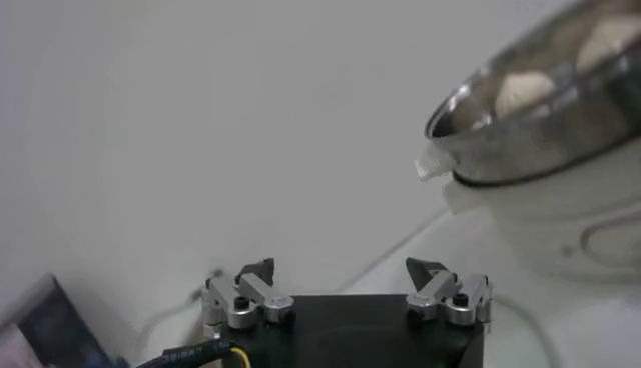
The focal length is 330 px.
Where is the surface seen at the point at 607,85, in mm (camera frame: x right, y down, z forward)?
(220, -80, 251)

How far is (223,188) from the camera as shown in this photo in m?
0.729

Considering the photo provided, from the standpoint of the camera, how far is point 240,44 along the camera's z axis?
666 mm

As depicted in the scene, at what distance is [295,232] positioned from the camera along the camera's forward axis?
745 mm

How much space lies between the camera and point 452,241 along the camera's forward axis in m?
0.609

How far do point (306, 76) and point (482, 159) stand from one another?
433 millimetres

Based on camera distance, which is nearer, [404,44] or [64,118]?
[404,44]

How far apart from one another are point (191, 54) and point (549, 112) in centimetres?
64.2

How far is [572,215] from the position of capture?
0.314m

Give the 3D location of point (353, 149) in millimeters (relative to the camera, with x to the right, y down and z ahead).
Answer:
(69, -85, 703)

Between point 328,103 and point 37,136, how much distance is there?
25.20 inches

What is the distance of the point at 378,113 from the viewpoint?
27.02 inches

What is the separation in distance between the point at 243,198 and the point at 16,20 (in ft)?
1.906

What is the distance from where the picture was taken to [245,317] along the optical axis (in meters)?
0.155

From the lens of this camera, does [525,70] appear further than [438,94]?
No

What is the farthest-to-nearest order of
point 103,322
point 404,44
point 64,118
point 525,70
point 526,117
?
point 103,322 > point 64,118 > point 404,44 > point 525,70 > point 526,117

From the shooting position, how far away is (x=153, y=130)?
707mm

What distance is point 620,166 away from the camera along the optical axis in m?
0.269

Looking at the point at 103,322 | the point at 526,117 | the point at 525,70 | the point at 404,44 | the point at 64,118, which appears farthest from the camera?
the point at 103,322

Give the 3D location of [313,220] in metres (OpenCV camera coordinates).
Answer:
(-0.015, 0.069, 0.738)

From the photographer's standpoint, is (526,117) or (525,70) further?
(525,70)

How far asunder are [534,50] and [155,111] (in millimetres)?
699

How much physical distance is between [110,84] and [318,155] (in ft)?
1.524
